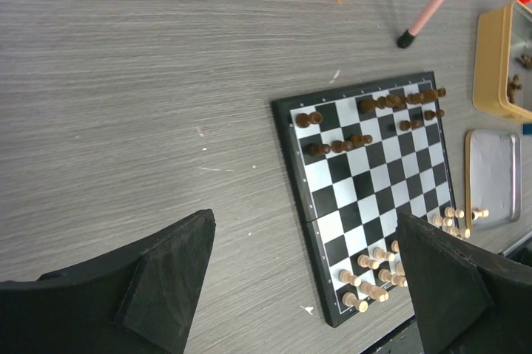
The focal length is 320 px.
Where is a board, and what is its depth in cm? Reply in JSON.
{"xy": [385, 179], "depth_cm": 43.6}
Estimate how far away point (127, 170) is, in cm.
28.4
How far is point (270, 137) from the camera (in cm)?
36.0
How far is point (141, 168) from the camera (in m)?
0.29
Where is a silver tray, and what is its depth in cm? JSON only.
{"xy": [491, 145], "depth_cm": 61.1}
